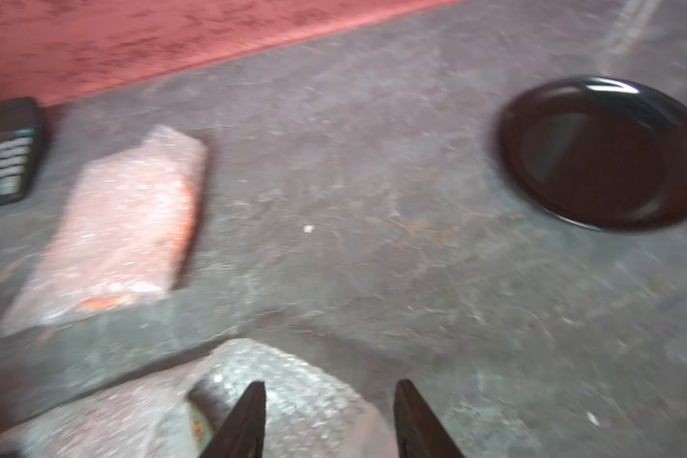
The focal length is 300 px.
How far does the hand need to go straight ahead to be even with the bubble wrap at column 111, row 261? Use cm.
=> Around 16.0 cm to go.
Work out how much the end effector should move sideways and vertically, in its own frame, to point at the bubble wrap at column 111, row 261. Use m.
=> In the gripper's own frame, pointing the fingers straight at the bubble wrap at column 111, row 261 calls for a shift of 0.191 m to the left and 0.052 m down.
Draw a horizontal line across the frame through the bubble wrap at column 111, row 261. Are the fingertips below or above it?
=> The fingertips appear below the bubble wrap at column 111, row 261 in the frame.
